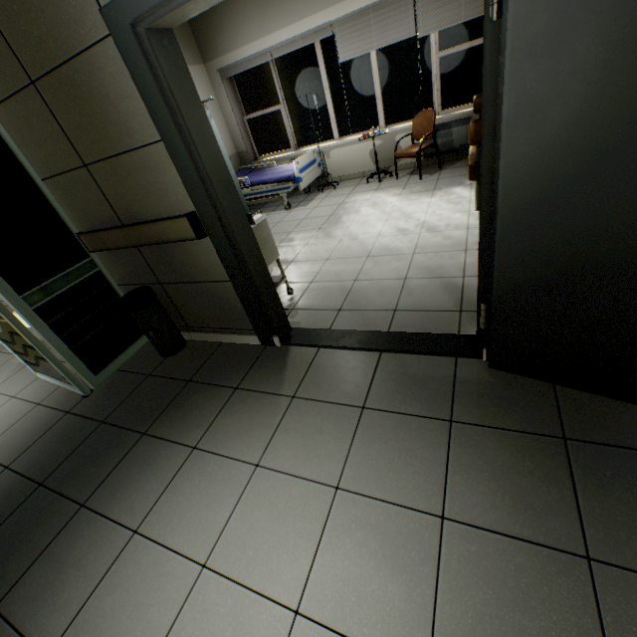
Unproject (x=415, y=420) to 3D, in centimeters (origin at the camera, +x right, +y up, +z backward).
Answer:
(55, -58, -180)

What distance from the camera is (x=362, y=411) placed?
76.5 inches

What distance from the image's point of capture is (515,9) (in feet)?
3.29

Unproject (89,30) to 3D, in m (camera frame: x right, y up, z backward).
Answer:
(-1.19, 1.49, -1.65)

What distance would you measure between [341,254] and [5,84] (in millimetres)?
2991

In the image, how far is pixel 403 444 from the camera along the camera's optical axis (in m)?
1.71

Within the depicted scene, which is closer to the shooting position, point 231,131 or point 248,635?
point 248,635

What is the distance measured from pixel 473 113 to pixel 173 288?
18.0 feet

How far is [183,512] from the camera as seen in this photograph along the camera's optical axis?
173 centimetres

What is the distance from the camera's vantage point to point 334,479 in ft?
5.43

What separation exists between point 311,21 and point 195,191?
5.27 metres

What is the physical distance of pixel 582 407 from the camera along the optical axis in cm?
161

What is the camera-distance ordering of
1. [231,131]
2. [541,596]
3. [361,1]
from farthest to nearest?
[231,131] > [361,1] > [541,596]

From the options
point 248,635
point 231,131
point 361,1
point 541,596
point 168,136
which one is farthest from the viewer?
point 231,131

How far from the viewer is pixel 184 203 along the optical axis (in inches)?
83.9

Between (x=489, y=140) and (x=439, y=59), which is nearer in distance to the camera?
(x=489, y=140)

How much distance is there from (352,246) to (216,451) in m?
2.79

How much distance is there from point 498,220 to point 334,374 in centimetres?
137

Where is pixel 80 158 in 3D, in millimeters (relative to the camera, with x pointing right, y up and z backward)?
(-1665, 1116, -2225)

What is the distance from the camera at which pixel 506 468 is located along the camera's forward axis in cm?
148

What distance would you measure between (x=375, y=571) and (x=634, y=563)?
3.01 ft

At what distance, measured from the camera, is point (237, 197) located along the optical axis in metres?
2.15

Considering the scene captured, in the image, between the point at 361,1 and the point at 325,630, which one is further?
the point at 361,1
